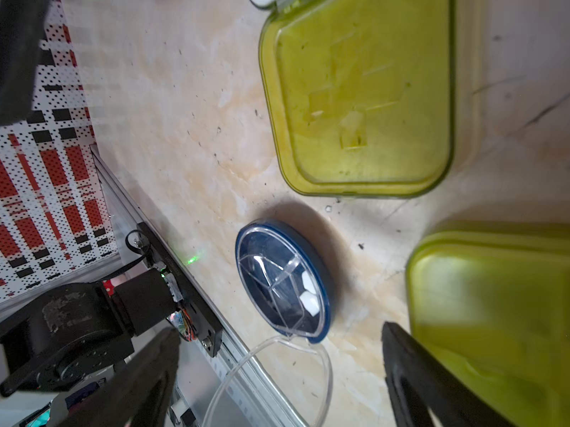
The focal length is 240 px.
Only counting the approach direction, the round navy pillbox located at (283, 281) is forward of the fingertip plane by 0.043 metres.
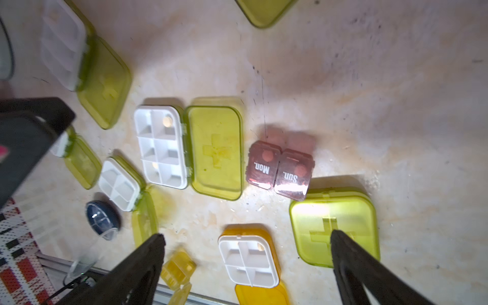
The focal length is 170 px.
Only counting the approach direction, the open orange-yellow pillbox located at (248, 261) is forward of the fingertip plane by 0.064 metres.
